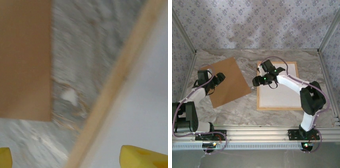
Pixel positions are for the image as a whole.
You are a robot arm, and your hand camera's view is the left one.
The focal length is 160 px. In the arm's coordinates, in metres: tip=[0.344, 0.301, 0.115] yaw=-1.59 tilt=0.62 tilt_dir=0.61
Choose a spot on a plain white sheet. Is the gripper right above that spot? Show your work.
Plain white sheet: at (162, 98)
Spot straight below the gripper: (94, 129)
Error right in the image ≈ 0.067 m
Error up in the image ≈ 0.033 m
Image right, in the arm's axes = (cos(yaw), sin(yaw)) = (cos(-1.59), sin(-1.59)) = (-0.019, -1.000)
Image up, in the arm's axes = (-sin(yaw), cos(yaw)) = (1.000, -0.019)
Move = error right · image right + error up · image up = 0.067 · (-0.019, -1.000) + 0.033 · (1.000, -0.019) = (0.032, -0.068) m
New position = tip + move = (0.344, 0.301) + (0.032, -0.068) = (0.376, 0.233) m
Length of the move = √(0.032² + (-0.068)²) = 0.075 m
Lined up (within 0.02 m)? 0.075 ≥ 0.02, so no
